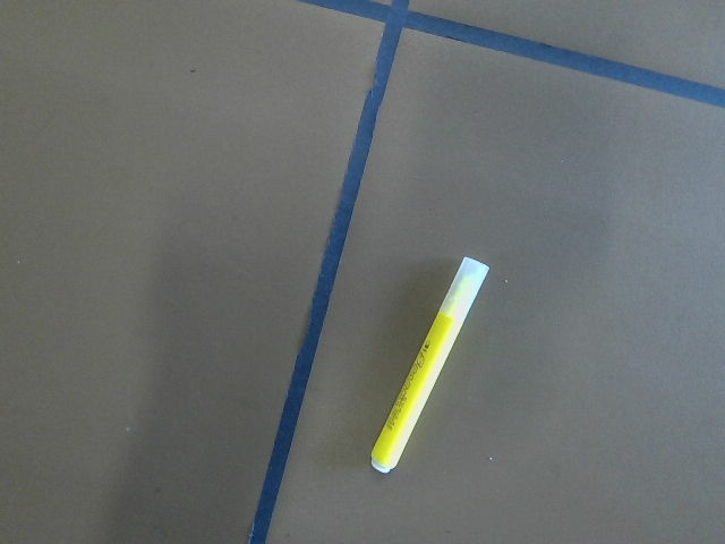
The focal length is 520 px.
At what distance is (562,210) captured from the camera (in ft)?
1.007

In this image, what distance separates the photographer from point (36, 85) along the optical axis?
1.034ft

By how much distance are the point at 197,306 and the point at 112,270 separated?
56mm

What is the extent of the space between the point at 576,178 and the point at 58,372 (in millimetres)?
331

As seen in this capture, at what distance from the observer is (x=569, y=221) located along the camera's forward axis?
30.7 cm

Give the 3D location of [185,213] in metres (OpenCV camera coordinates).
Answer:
(-0.107, -0.034, 0.314)

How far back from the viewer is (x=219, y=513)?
12.48 inches

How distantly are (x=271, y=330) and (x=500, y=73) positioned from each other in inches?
8.00

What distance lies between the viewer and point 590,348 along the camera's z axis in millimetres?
308

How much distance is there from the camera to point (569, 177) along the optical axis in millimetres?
306

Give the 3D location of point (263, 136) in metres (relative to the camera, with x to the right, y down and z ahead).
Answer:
(-0.060, -0.080, 0.312)

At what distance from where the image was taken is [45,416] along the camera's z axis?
319mm

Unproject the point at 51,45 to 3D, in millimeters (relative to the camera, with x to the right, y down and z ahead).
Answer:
(-188, -135, 314)

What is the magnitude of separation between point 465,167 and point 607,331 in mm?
128

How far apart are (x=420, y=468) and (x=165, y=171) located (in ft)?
0.768

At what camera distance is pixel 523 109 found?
0.307 metres

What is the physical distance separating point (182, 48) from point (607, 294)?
0.291 metres

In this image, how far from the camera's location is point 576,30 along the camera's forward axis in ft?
1.000
